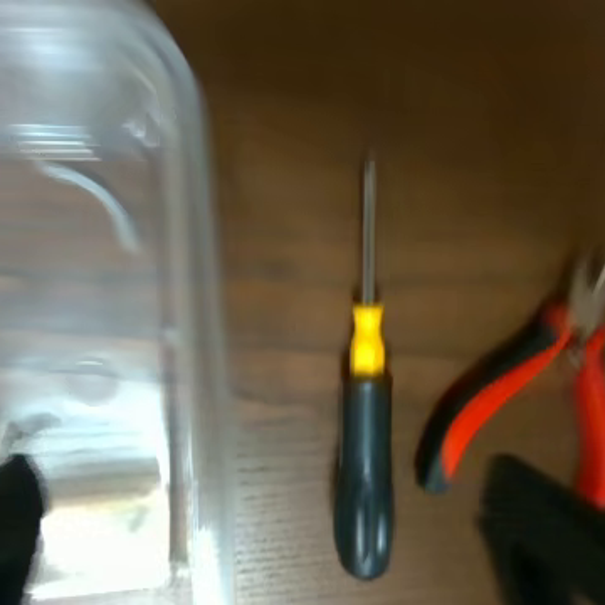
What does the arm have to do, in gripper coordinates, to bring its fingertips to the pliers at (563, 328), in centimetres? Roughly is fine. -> 11 centimetres right, 2 centimetres down and 11 centimetres forward.
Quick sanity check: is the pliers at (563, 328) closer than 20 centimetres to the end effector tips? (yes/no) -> Yes.
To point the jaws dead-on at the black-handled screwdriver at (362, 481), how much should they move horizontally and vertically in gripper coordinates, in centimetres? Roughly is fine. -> 4 centimetres right and 7 centimetres down.
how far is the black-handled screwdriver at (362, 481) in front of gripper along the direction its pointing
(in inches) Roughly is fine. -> 3 inches.
